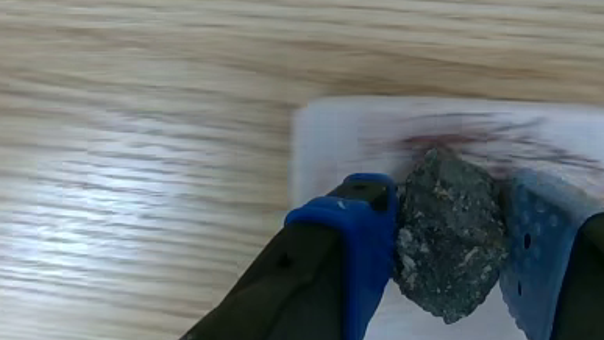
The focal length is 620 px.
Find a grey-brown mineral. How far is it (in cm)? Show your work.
Location: (447, 220)
Edges: (397, 232), (506, 238)
Size in pixels = √((506 - 397)² + (238 - 232)²) = 109 px
Actual size ≈ 2.3 cm
Depth = focal length · actual size / size in pixels = 620 · 2.3 / 109 = 13.1 cm
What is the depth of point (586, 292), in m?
0.105
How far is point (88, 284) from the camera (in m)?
0.163
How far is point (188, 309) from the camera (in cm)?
16.1
